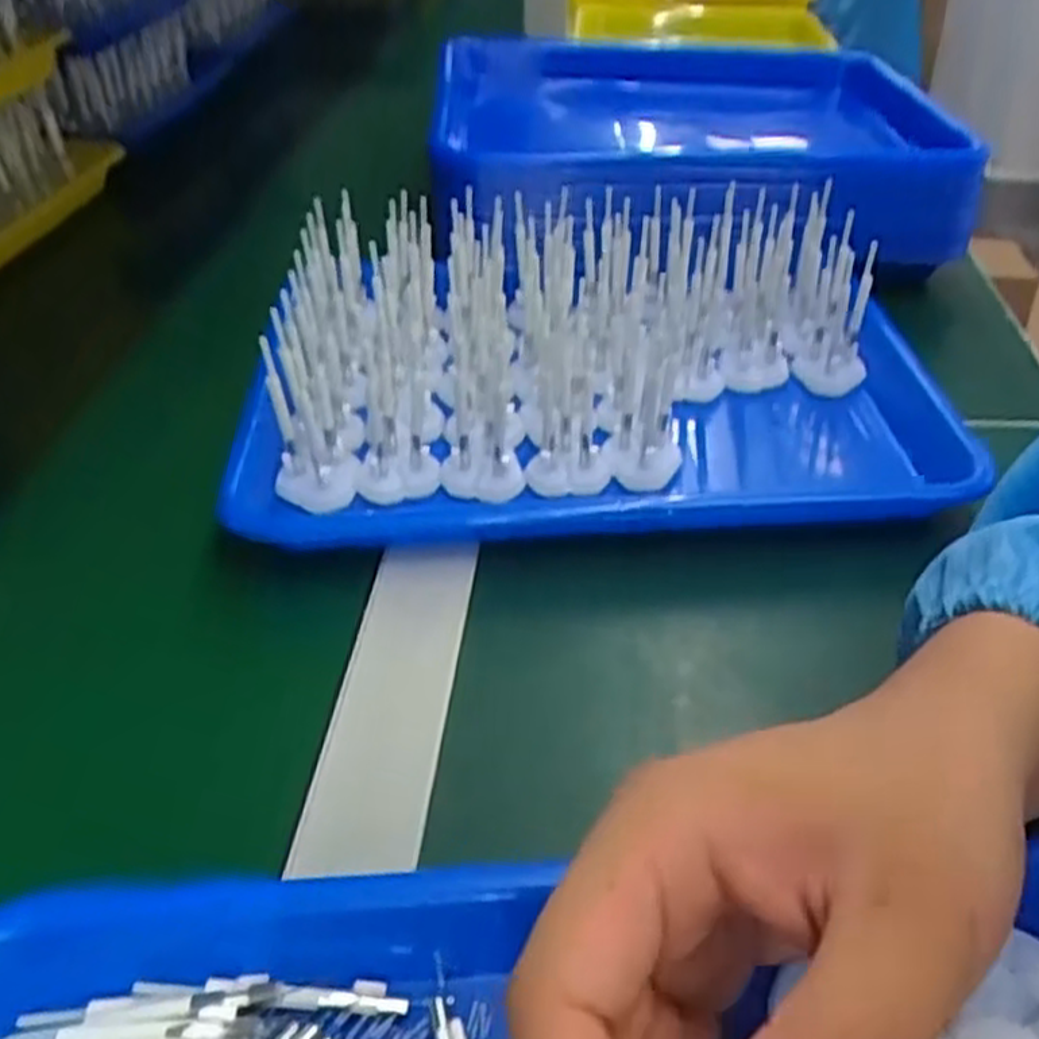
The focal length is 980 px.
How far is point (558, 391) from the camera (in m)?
0.456
